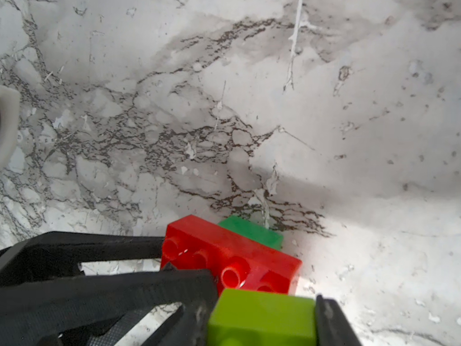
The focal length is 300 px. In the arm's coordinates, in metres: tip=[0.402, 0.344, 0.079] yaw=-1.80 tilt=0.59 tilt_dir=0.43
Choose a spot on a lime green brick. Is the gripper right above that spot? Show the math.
Lime green brick: at (260, 325)
Going straight down, the gripper lands at: (257, 321)
Gap right in the image ≈ 0.007 m
Gap up in the image ≈ 0.008 m
Image right, in the arm's axes = (cos(yaw), sin(yaw)) = (cos(-1.80), sin(-1.80)) = (-0.227, -0.974)
Image up, in the arm's axes = (-sin(yaw), cos(yaw)) = (0.974, -0.227)
Move = gap right × image right + gap up × image up = 0.007 × (-0.227, -0.974) + 0.008 × (0.974, -0.227) = (0.006, -0.009) m
Target = tip + move = (0.402, 0.344) + (0.006, -0.009) = (0.408, 0.335) m
Distance to move = √(0.006² + (-0.009)²) = 0.011 m
Lined up (within 0.02 m)? 0.011 < 0.02, so yes
